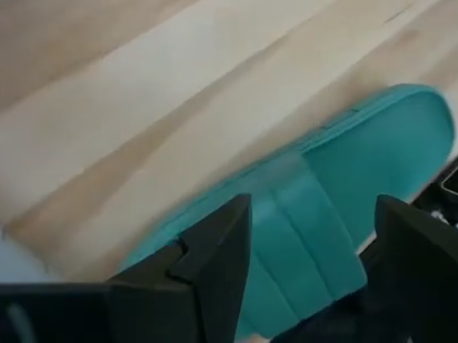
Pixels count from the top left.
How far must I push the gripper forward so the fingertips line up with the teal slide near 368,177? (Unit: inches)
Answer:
6.6
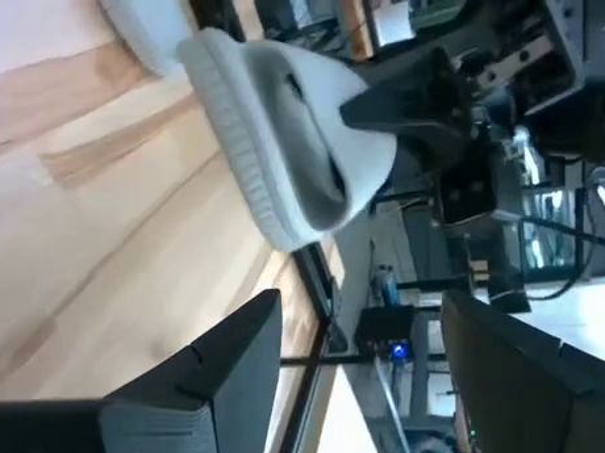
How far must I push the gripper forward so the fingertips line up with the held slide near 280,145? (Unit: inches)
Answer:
3.4
